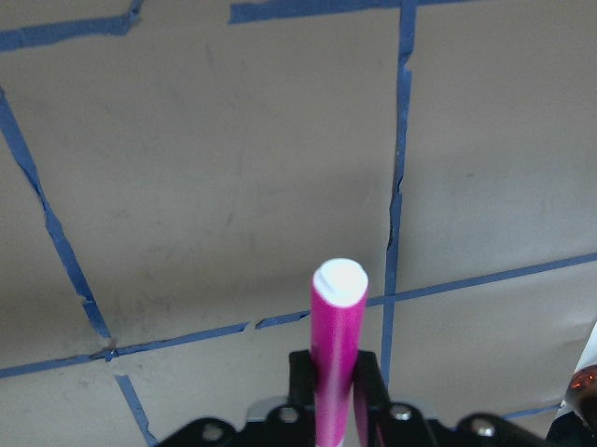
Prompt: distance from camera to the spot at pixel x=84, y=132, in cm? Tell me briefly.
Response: 25.7 centimeters from the camera.

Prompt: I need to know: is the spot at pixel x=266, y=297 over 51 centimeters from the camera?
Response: No.

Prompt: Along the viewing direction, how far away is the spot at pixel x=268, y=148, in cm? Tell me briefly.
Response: Around 28.5 centimeters.

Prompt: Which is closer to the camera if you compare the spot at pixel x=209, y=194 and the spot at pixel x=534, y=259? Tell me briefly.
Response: Should be the spot at pixel x=209, y=194.

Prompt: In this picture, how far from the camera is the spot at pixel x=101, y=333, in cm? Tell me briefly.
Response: Depth: 34.0 centimeters.

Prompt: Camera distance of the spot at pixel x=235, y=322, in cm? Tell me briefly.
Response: Approximately 36.1 centimeters.

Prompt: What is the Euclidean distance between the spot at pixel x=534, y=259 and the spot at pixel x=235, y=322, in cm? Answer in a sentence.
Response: The distance is about 27.1 centimeters.

